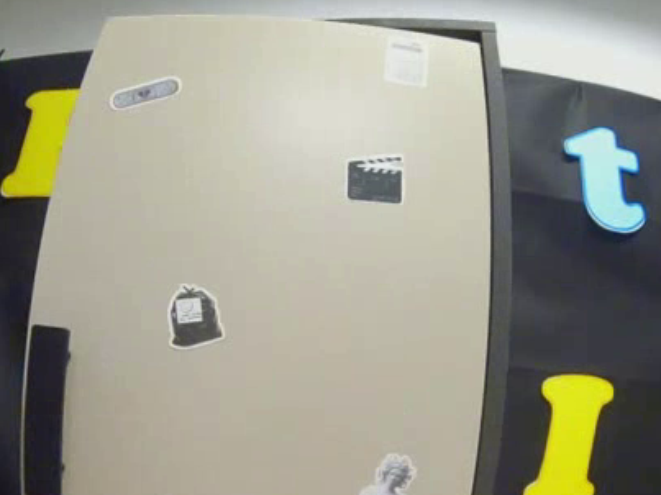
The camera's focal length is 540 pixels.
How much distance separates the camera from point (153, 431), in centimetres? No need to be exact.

Roughly 32 centimetres.

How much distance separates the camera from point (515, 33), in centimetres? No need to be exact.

Roughly 116 centimetres.

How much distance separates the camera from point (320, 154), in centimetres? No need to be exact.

Roughly 38 centimetres.

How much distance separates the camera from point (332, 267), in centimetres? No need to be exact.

Roughly 35 centimetres.

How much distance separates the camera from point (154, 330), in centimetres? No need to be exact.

Roughly 34 centimetres.

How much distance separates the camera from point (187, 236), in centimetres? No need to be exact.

Roughly 36 centimetres.

